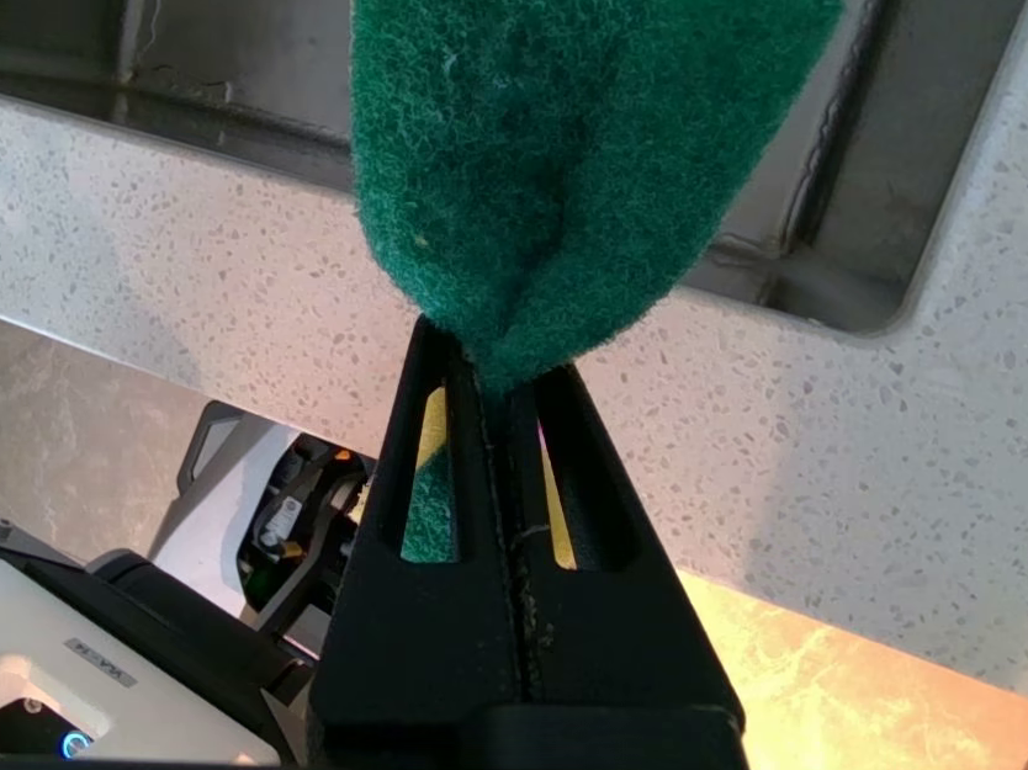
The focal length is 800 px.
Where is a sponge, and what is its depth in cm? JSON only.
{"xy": [554, 123], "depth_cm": 9.9}
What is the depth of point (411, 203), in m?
0.099
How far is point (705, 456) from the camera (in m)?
0.296
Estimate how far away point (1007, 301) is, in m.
0.257
